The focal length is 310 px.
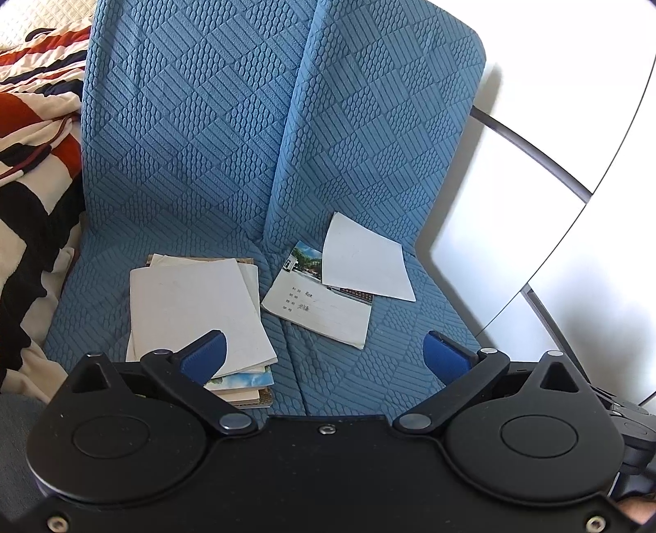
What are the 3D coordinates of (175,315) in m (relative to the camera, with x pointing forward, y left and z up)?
(0.357, 0.194, -0.072)

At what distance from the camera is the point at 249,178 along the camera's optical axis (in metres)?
0.50

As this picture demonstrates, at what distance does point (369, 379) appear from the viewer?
1.387 ft

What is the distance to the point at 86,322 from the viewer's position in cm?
33.6

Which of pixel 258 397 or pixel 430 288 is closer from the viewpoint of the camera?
pixel 258 397

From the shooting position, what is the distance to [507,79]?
509 mm

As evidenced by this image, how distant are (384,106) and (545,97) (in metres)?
0.35

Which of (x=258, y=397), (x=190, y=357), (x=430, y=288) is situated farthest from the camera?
(x=430, y=288)

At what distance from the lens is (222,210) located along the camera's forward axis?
0.54m

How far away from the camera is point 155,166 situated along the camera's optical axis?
44.1cm

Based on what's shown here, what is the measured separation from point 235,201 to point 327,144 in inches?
7.46

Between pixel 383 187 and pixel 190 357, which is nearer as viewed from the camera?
pixel 190 357

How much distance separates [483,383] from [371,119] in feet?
1.60

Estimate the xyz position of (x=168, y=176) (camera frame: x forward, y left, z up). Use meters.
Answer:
(0.461, 0.269, 0.141)

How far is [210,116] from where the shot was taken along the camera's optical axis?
421 millimetres

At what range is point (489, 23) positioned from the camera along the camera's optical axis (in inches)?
19.75

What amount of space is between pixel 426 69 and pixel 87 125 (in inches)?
22.86
